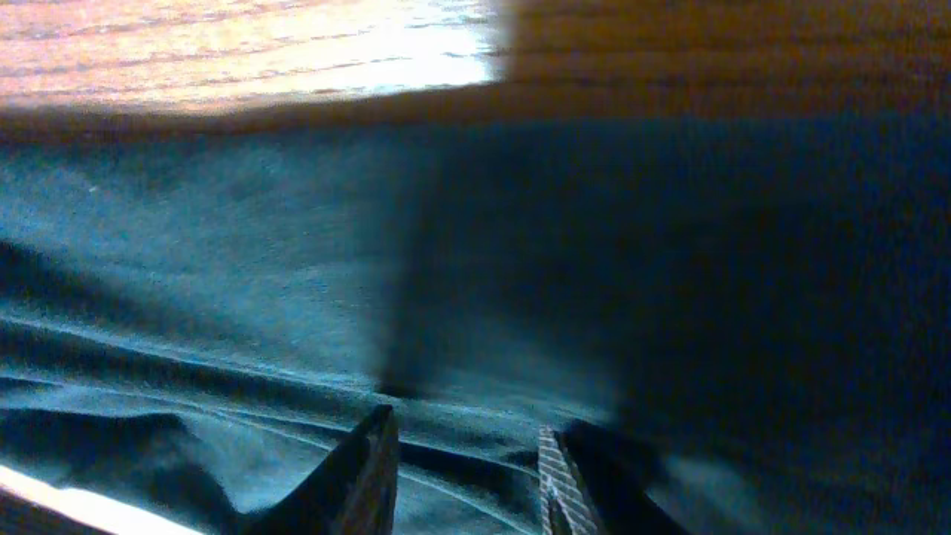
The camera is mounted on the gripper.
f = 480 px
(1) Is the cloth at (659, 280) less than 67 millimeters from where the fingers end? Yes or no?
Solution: yes
